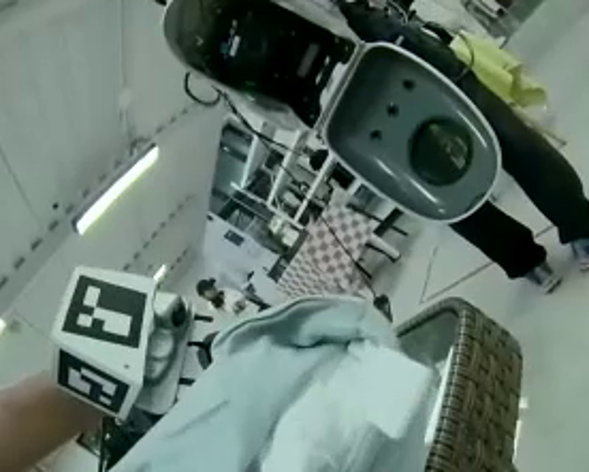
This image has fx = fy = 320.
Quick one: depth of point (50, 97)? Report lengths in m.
Approximately 2.100 meters.
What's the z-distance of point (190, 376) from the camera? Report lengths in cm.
Close to 21.6 centimeters.
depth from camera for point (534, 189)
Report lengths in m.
Roughly 0.843 meters.
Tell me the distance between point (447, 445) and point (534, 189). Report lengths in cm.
Just about 95.8 centimeters.
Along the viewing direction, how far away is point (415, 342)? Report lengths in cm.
Roughly 29.4 centimeters.
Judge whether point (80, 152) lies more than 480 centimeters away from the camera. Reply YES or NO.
NO
